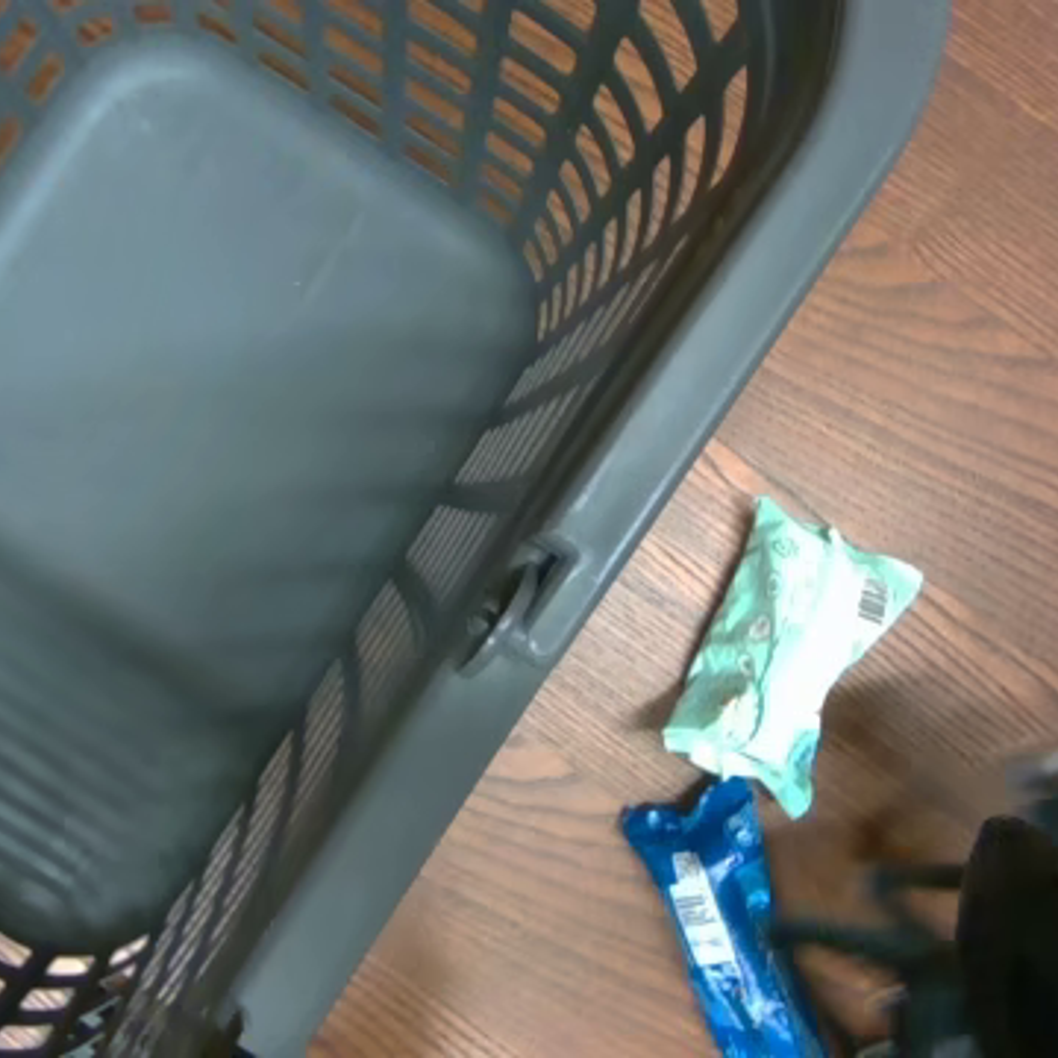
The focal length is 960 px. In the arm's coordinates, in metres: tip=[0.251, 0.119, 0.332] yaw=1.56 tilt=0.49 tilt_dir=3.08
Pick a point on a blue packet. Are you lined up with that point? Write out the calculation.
Blue packet: pixel (706, 856)
Where the gripper would land: (428, 741)
Gap right in the image: about 0.125 m
Gap up in the image: about -0.095 m
Image right, in the arm's axes = (cos(yaw), sin(yaw)) = (cos(1.56), sin(1.56)) = (0.011, 1.000)
Image up, in the arm's axes = (-sin(yaw), cos(yaw)) = (-1.000, 0.011)
Move = gap right * image right + gap up * image up = 0.125 * (0.011, 1.000) + (-0.095) * (-1.000, 0.011) = (0.096, 0.124) m
Target = tip + move = (0.251, 0.119) + (0.096, 0.124) = (0.347, 0.243) m
Length of the move = sqrt(0.096^2 + 0.124^2) = 0.157 m
Lined up (within 0.02 m)? 0.157 >= 0.02, so no
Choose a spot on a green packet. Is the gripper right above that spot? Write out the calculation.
Green packet: pixel (815, 598)
Where the gripper would land: (428, 741)
Gap right in the image: about 0.167 m
Gap up in the image: about 0.018 m
Image right, in the arm's axes = (cos(yaw), sin(yaw)) = (cos(1.56), sin(1.56)) = (0.011, 1.000)
Image up, in the arm's axes = (-sin(yaw), cos(yaw)) = (-1.000, 0.011)
Move = gap right * image right + gap up * image up = 0.167 * (0.011, 1.000) + 0.018 * (-1.000, 0.011) = (-0.016, 0.167) m
Target = tip + move = (0.251, 0.119) + (-0.016, 0.167) = (0.235, 0.286) m
Length of the move = sqrt((-0.016)^2 + 0.167^2) = 0.168 m
Lined up (within 0.02 m)? 0.168 >= 0.02, so no
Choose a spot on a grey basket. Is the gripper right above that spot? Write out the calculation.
Grey basket: pixel (295, 289)
Where the gripper would land: (428, 741)
Gap right in the image: about -0.057 m
Gap up in the image: about 0.149 m
Image right, in the arm's axes = (cos(yaw), sin(yaw)) = (cos(1.56), sin(1.56)) = (0.011, 1.000)
Image up, in the arm's axes = (-sin(yaw), cos(yaw)) = (-1.000, 0.011)
Move = gap right * image right + gap up * image up = -0.057 * (0.011, 1.000) + 0.149 * (-1.000, 0.011) = (-0.150, -0.055) m
Target = tip + move = (0.251, 0.119) + (-0.150, -0.055) = (0.101, 0.064) m
Length of the move = sqrt((-0.150)^2 + (-0.055)^2) = 0.160 m
Lined up (within 0.02 m)? 0.160 >= 0.02, so no
